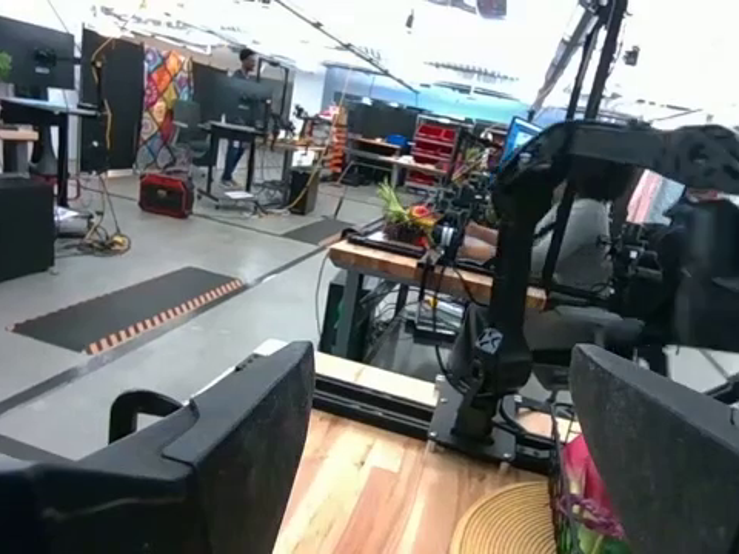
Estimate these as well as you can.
Operator: Point (230, 50): how much farther than the mat at (504, 528) in feet?
Robot: Roughly 16 ft.
Operator: Tell me how far into the scene point (294, 122) sits, measured from the camera. Use feet.
Robot: 19 ft, roughly.
Operator: Quick one: point (137, 271) nearer the lens than point (153, 453)? Write 1 for yes and 0 for no.
Robot: 0
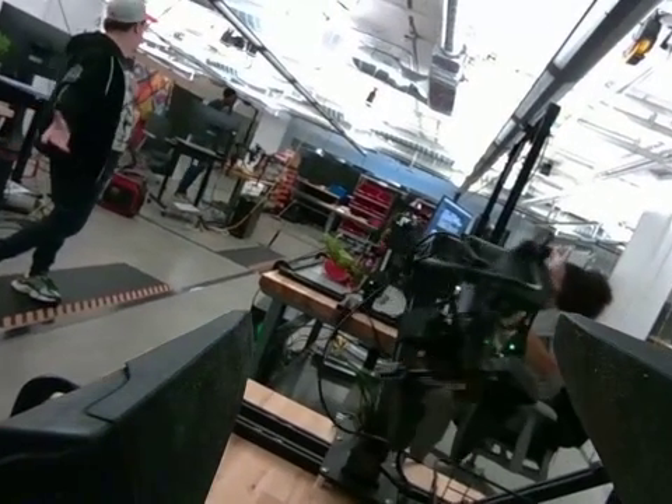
Operator: Tell me how far into the scene point (58, 188) sits, measured from the camera. Use feet.
Robot: 8 ft, roughly.
Operator: Quick one: point (13, 283) nearer the lens than the person at (63, 154)? Write 1 for yes and 0 for no.
Robot: 0
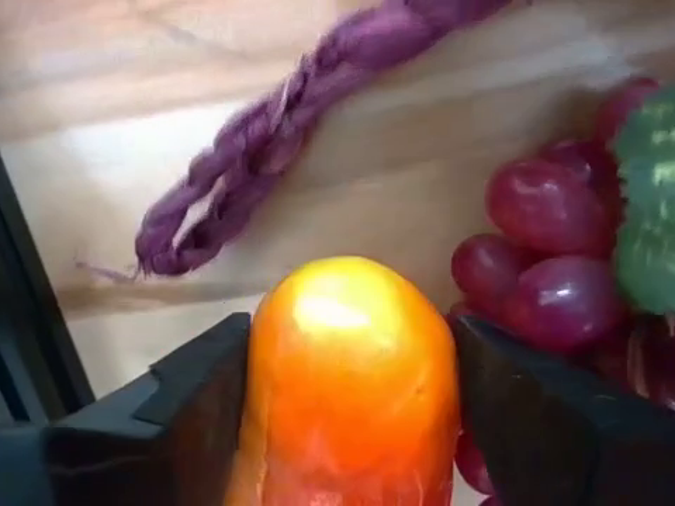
Operator: Quick one: point (190, 241) nearer the lens than the red-orange pepper at (348, 380)? Write 1 for yes and 0 for no.
Robot: 0
